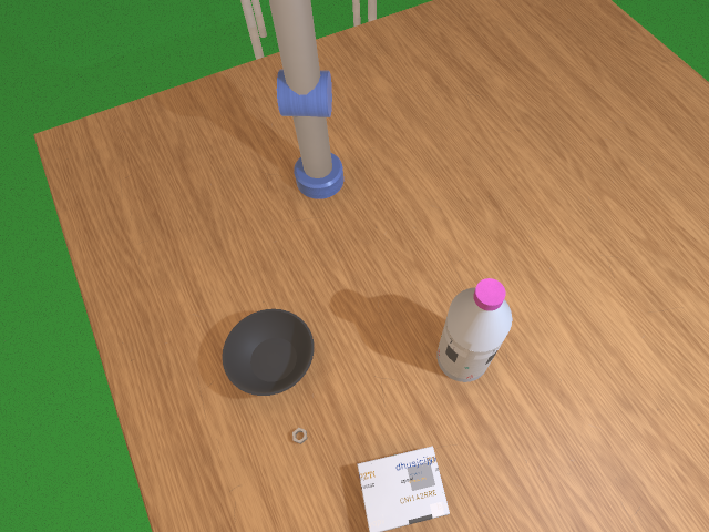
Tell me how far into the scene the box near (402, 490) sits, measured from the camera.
22.3 inches.

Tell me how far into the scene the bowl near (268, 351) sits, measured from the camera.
26.8 inches.

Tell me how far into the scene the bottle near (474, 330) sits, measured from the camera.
20.6 inches.

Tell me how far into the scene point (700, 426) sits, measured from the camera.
23.8 inches.

